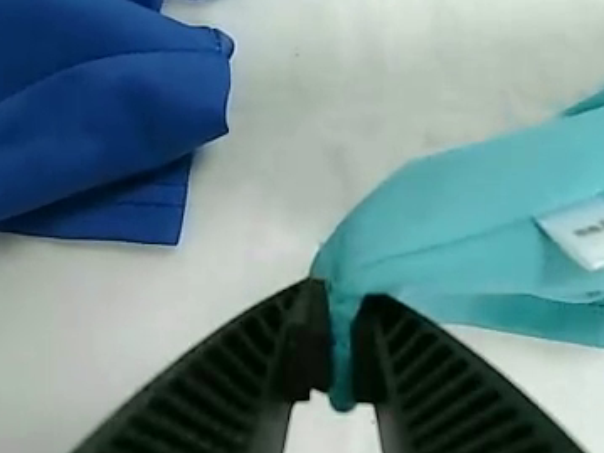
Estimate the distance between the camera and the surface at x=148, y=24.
About 199 millimetres.
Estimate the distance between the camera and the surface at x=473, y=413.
About 98 millimetres.
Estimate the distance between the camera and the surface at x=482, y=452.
About 91 millimetres.
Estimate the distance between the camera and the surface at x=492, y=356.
About 203 millimetres.
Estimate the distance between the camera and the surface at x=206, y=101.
About 199 millimetres.
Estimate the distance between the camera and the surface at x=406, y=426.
About 98 millimetres.
